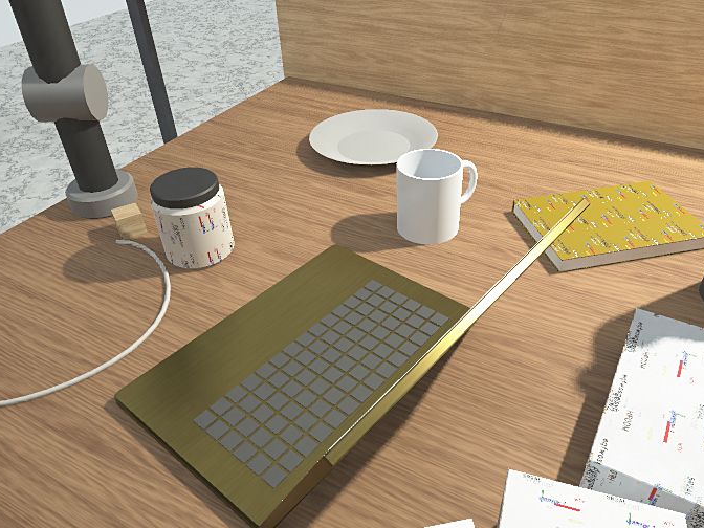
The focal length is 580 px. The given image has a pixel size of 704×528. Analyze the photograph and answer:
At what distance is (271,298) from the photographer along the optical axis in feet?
2.231

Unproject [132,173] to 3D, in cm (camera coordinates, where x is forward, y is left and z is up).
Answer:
(97.1, 36.3, 15.0)

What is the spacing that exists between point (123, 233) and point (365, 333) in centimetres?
39.3

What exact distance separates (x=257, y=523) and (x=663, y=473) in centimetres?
31.8

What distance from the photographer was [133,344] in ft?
2.100

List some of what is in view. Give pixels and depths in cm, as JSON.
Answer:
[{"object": "mug", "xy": [431, 198], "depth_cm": 72.8}, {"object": "jar", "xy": [192, 217], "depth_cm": 70.0}, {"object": "plate", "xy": [372, 136], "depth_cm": 103.5}]

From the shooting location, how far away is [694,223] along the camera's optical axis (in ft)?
2.445

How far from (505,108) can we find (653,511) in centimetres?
85.2

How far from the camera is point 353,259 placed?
0.733m

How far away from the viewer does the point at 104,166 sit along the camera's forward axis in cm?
84.2

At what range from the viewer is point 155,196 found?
0.696m

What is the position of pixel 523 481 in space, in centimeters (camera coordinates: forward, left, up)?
(40.6, -12.2, -15.4)

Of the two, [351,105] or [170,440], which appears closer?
[170,440]

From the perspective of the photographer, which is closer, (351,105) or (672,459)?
(672,459)

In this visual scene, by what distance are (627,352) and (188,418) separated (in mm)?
416

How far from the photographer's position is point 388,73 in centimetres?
118.1

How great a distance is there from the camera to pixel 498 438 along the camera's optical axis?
524 millimetres

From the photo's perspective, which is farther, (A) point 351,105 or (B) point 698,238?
(A) point 351,105
